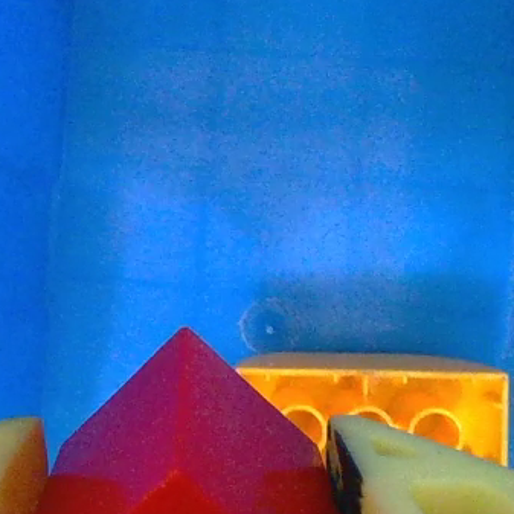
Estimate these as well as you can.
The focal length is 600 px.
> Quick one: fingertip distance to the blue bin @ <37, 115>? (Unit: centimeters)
About 9.0 centimeters from the blue bin @ <37, 115>.
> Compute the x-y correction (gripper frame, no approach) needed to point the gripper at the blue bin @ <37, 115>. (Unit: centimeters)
Shift 3.5 centimeters left and 3.2 centimeters up.
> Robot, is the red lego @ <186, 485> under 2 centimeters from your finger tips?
no
